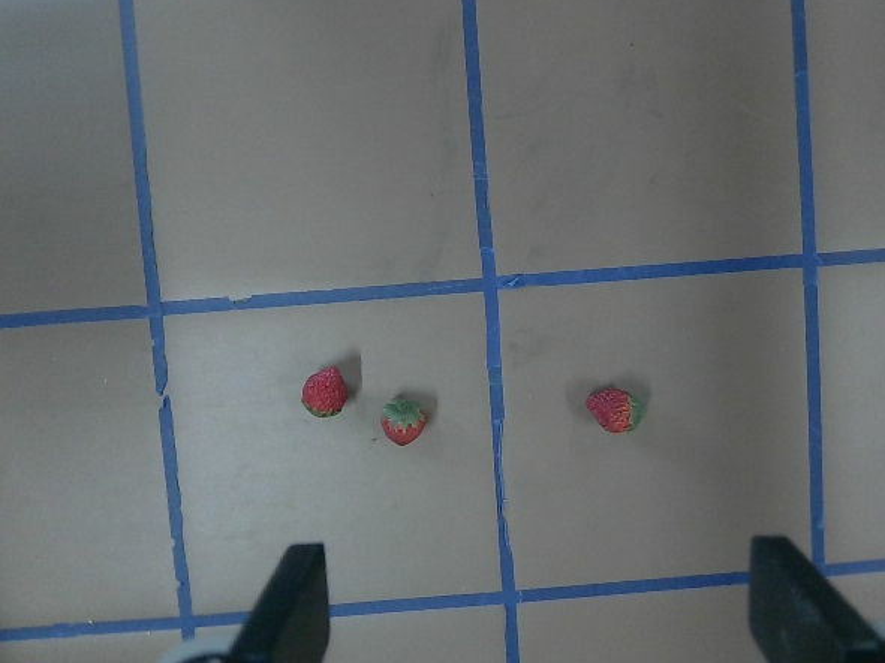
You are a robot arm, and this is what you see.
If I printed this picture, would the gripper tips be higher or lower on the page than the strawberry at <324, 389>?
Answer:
lower
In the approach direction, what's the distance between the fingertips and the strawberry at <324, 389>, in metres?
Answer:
0.320
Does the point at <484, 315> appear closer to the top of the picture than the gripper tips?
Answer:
yes
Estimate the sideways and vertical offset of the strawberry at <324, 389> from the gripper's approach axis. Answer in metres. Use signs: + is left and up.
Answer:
[0.125, -0.034]
